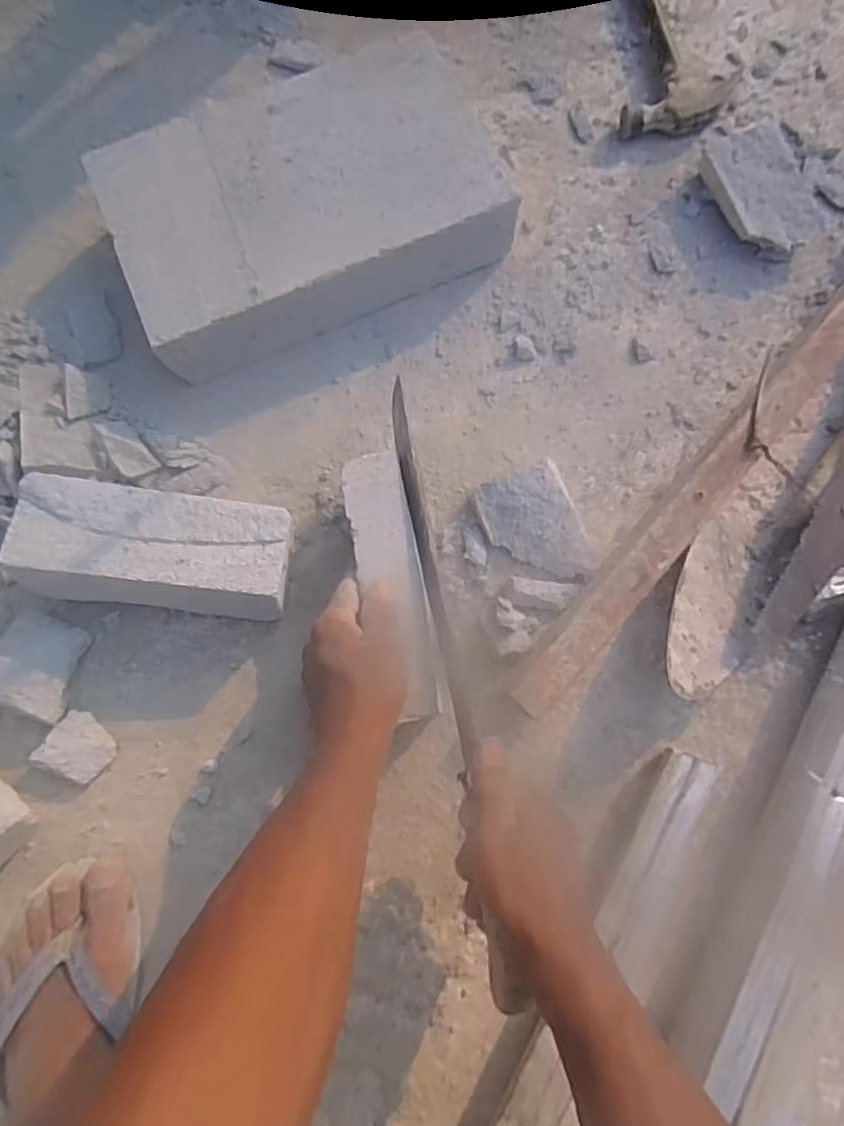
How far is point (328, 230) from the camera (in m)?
0.538
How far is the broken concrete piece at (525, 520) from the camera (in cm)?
53.7
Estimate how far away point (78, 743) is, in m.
0.492
